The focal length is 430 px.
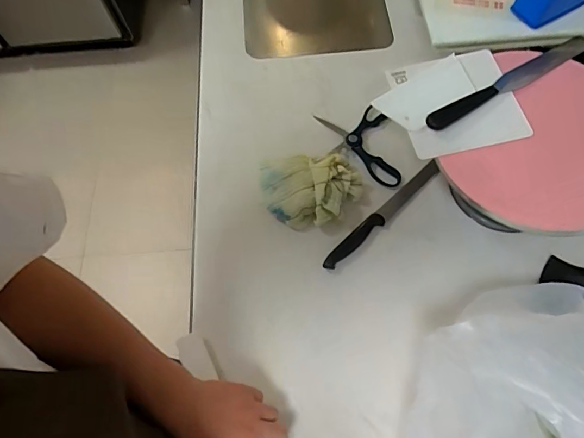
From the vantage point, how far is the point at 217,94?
787 mm

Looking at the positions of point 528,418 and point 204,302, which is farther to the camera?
point 204,302

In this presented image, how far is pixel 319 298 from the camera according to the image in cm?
62.5

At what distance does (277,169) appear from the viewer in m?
0.686

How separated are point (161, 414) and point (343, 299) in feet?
0.951

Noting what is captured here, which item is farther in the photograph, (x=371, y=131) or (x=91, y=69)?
(x=91, y=69)

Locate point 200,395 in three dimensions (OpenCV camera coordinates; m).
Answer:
(-0.098, 0.192, 0.462)

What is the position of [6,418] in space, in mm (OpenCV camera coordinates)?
(-152, 106, 232)

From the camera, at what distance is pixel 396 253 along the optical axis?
0.651 metres

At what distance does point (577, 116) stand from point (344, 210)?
1.145 ft

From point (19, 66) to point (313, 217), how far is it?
6.812 feet

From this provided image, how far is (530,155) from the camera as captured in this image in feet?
1.818

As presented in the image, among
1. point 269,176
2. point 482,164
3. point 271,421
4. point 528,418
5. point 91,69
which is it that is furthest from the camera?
point 91,69

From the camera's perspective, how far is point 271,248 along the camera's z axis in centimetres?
65.6

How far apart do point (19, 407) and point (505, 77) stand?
662 millimetres

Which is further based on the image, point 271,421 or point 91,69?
point 91,69

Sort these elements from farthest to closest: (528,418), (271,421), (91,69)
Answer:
1. (91,69)
2. (271,421)
3. (528,418)

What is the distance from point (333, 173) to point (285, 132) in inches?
4.76

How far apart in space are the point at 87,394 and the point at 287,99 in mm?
601

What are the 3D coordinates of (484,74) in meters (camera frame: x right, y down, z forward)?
(0.275, -0.205, 0.597)

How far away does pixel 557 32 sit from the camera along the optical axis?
63.4cm

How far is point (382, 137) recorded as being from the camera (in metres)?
0.737

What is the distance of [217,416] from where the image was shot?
0.464 meters
